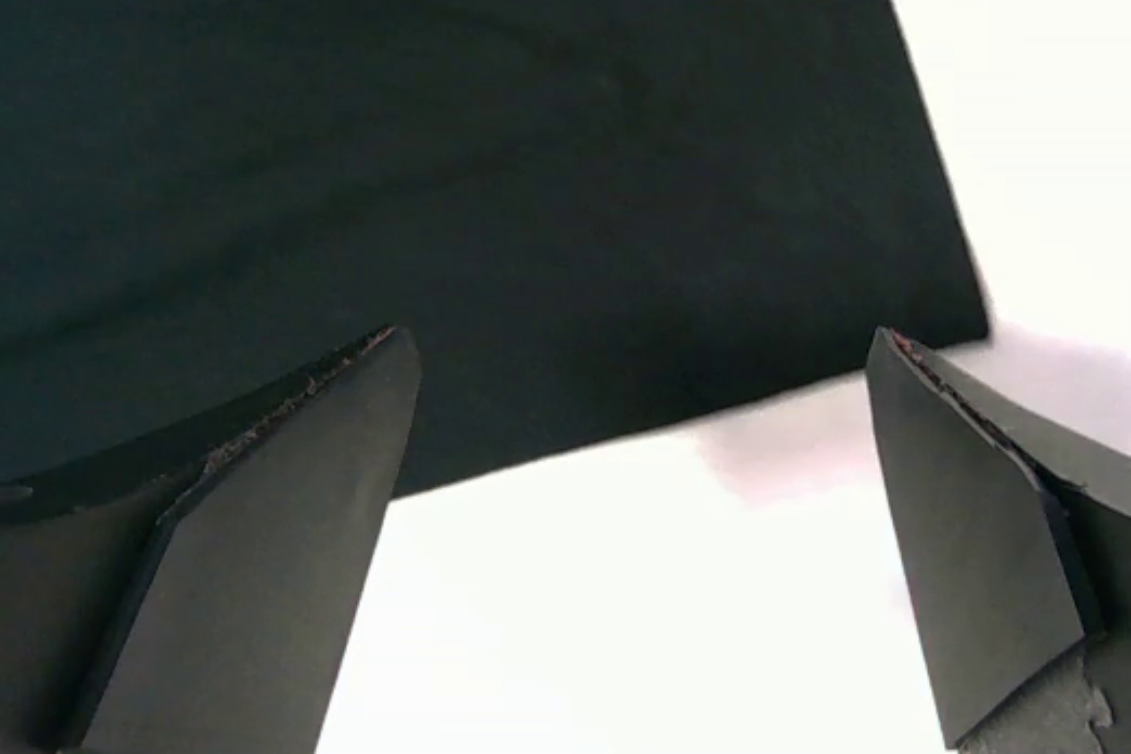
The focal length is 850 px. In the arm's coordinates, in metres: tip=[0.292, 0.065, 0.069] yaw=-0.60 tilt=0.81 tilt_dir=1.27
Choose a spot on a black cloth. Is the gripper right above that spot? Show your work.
Black cloth: pixel (486, 40)
Where the gripper would land: (720, 302)
Error right in the picture ~ -0.060 m
Error up in the picture ~ 0.062 m
Picture right, in the arm's axes = (cos(yaw), sin(yaw)) = (cos(-0.60), sin(-0.60)) = (0.825, -0.565)
Picture up, in the arm's axes = (-sin(yaw), cos(yaw)) = (0.565, 0.825)
Move = error right * picture right + error up * picture up = -0.060 * (0.825, -0.565) + 0.062 * (0.565, 0.825) = (-0.014, 0.085) m
Target = tip + move = (0.292, 0.065) + (-0.014, 0.085) = (0.278, 0.150) m
Distance to move = sqrt((-0.014)**2 + 0.085**2) = 0.086 m
Lined up (within 0.02 m)? 0.086 >= 0.02, so no
